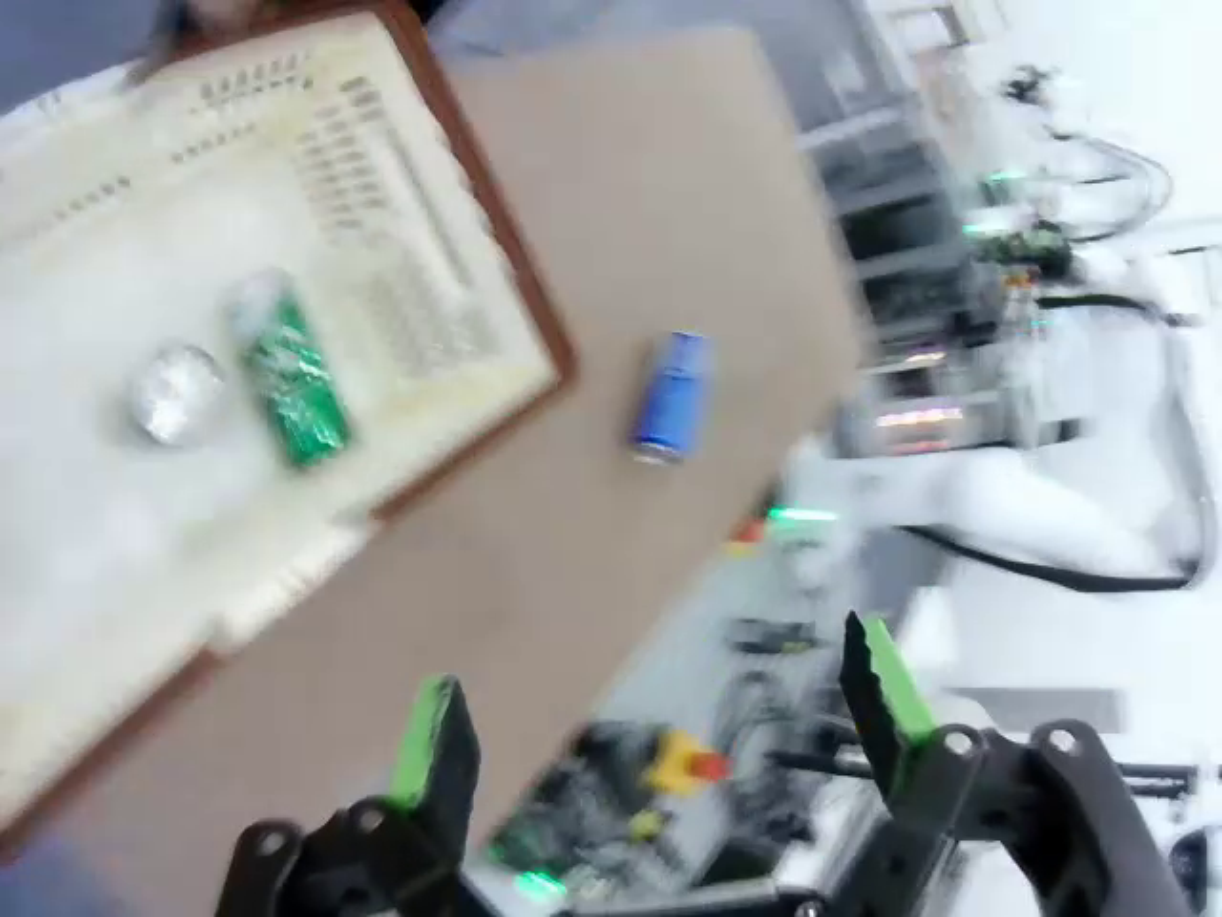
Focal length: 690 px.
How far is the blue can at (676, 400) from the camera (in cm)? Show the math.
Real span ≈ 14.0 cm
Opposite edges: (657, 462), (697, 334)
Span in pixels = √((697 - 657)² + (462 - 334)²) = 134 px
Depth = focal length · real span / span in pixels = 690 · 14.0 / 134 = 72.1 cm
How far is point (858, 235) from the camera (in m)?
2.910
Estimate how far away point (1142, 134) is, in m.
2.772
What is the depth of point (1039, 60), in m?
2.993
